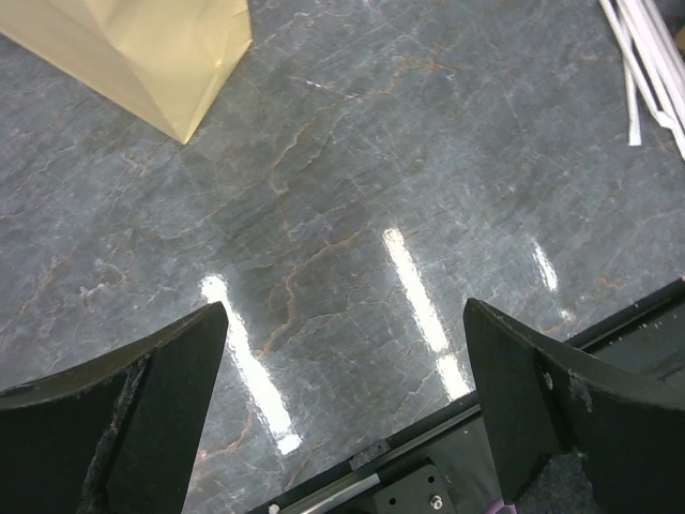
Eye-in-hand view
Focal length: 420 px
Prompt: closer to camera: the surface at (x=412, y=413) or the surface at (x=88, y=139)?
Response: Going with the surface at (x=88, y=139).

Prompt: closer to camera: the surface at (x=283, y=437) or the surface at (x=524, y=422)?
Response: Going with the surface at (x=524, y=422).

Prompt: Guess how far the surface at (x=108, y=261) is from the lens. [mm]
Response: Its depth is about 336 millimeters.

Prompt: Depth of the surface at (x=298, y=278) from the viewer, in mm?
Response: That's 366 millimeters.

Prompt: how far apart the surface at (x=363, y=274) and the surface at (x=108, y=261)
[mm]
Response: I'd say 211 millimeters.

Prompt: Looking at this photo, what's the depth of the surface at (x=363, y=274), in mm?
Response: The surface at (x=363, y=274) sits about 378 millimeters away.

